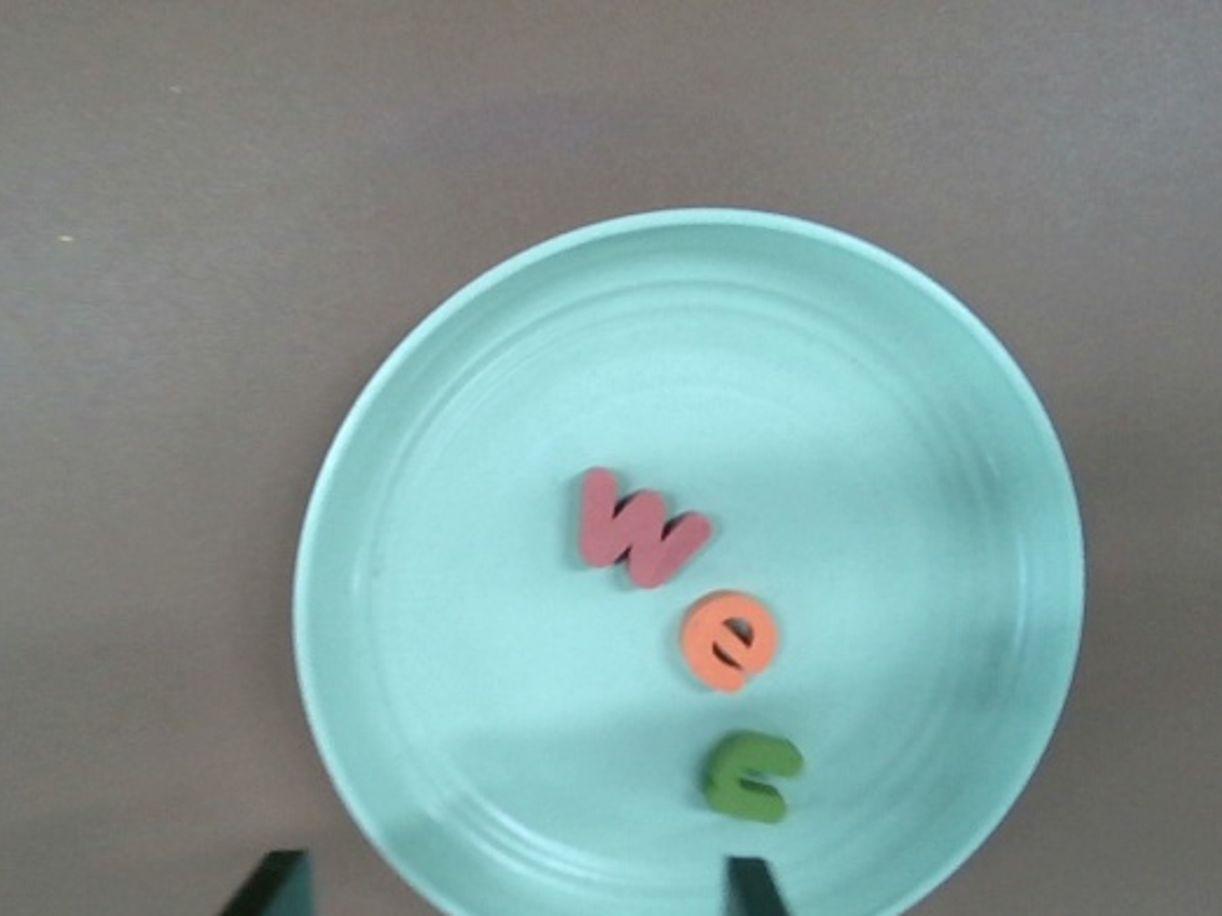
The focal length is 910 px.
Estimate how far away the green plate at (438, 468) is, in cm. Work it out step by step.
Physical span ≈ 19.6 cm
Opposite edges: (301, 694), (1072, 494)
Span in pixels = √((1072 - 301)² + (694 - 494)²) = 797 px
Distance = focal length · physical span / span in pixels = 910 · 19.6 / 797 = 22.4 cm
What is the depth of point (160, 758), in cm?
25.0
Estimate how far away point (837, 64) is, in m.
0.23
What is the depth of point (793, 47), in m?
0.22
